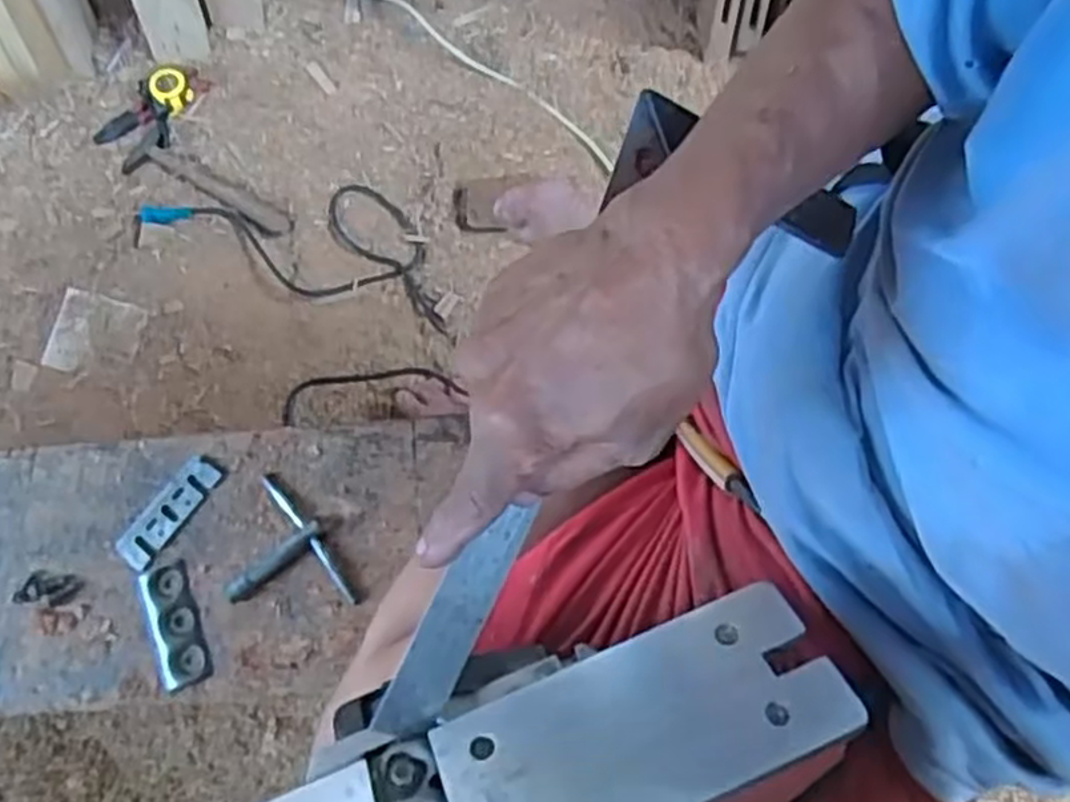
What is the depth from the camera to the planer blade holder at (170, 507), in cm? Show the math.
Edges: (214, 459), (125, 561)
Real size across the line of sight ≈ 9.4 cm
Apparent size = sqrt((214 - 125)^2 + (561 - 459)^2) = 135 px
Focal length ≈ 940 px
Distance from the camera = focal length * real size / apparent size = 940 * 9.4 / 135 = 65.5 cm
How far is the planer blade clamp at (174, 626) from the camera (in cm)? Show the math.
Edges: (159, 564), (189, 686)
Real size across the line of sight ≈ 8.4 cm
Apparent size = sqrt((189 - 159)^2 + (686 - 564)^2) = 126 px
Distance from the camera = focal length * real size / apparent size = 940 * 8.4 / 126 = 62.7 cm
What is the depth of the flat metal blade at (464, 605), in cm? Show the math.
Edges: (514, 504), (396, 737)
Real size across the line of sight ≈ 11.1 cm
Apparent size = sqrt((514 - 396)^2 + (737 - 504)^2) = 261 px
Distance from the camera = focal length * real size / apparent size = 940 * 11.1 / 261 = 40.0 cm
